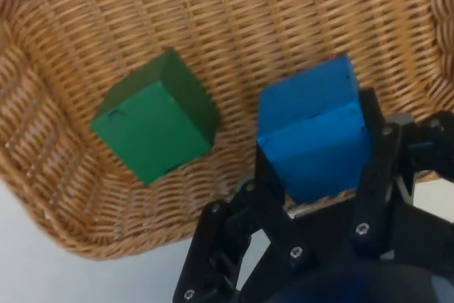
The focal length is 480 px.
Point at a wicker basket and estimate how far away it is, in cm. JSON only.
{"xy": [432, 54], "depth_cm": 29.5}
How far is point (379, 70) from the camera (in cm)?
30.1
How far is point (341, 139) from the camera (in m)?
0.194
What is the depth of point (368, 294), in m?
0.112
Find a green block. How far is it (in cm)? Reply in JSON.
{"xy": [157, 119], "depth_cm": 26.4}
